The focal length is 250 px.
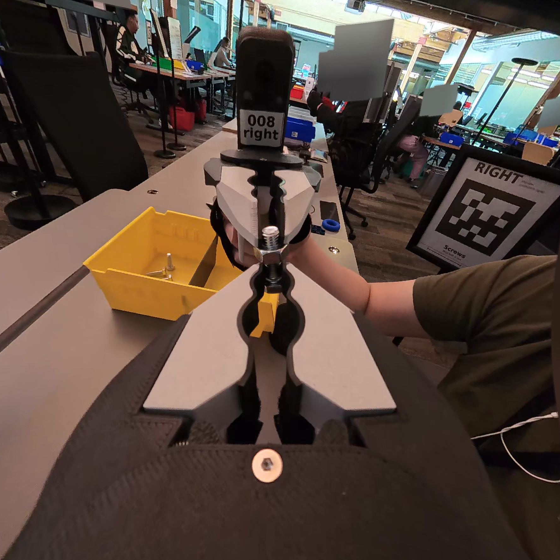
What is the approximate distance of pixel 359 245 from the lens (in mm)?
2325

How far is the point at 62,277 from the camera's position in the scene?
46.9 centimetres

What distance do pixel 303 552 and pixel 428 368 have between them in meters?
0.688

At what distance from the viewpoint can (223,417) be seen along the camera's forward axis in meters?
0.069

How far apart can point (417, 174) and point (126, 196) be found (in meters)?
4.629

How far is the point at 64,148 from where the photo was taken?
2.476ft

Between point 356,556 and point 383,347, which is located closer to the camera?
point 356,556

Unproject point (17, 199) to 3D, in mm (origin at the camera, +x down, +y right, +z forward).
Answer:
(-582, -1911, 1846)

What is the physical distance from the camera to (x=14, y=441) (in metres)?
0.273

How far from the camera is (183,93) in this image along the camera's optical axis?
4.132m

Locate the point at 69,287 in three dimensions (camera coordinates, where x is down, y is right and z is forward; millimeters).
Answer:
(15, -381, 455)

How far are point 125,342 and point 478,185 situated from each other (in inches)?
33.24

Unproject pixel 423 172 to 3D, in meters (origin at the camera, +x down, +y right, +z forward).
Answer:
(-1.850, 2.501, 4.537)

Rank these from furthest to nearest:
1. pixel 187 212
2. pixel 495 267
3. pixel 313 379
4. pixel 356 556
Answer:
pixel 187 212 → pixel 495 267 → pixel 313 379 → pixel 356 556

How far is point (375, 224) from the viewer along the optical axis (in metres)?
2.761

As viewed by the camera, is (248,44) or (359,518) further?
(248,44)

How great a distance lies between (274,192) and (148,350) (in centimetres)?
15.0

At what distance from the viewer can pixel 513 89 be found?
16.075 ft

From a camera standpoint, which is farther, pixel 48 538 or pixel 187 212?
pixel 187 212

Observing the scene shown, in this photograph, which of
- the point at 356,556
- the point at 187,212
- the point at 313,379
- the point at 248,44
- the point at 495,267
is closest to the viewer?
the point at 356,556

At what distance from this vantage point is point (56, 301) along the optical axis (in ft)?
1.400

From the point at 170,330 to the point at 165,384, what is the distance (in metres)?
0.023

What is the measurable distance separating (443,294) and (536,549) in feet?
0.893
